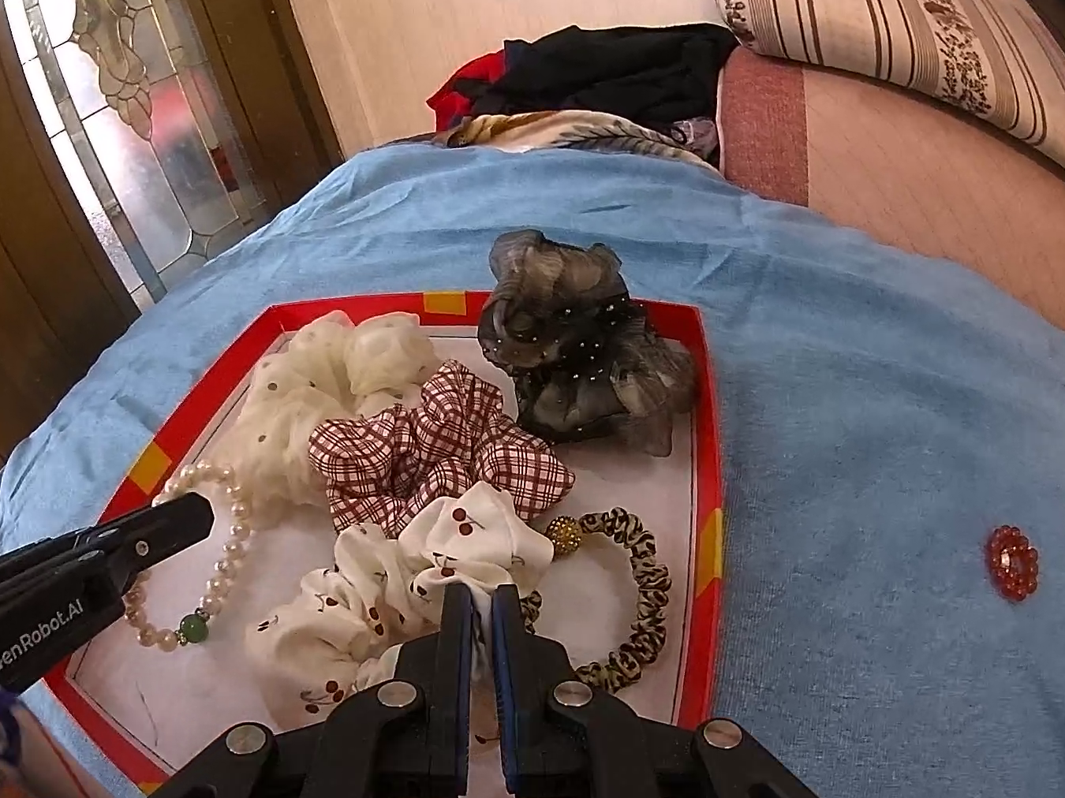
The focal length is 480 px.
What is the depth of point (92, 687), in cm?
16.0
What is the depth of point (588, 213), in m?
0.372
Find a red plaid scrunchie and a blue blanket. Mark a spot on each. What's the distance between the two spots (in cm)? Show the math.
Red plaid scrunchie: at (391, 463), depth ≈ 16.0 cm
Blue blanket: at (873, 395), depth ≈ 18.2 cm
Offset across the image ≈ 23.5 cm
Depth offset = 18.2 − 16.0 = 2.2 cm
Straight-line distance = √(offset across the image² + depth offset²) = √(23.5² + 2.2²) = 23.6 cm
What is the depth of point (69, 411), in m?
0.364
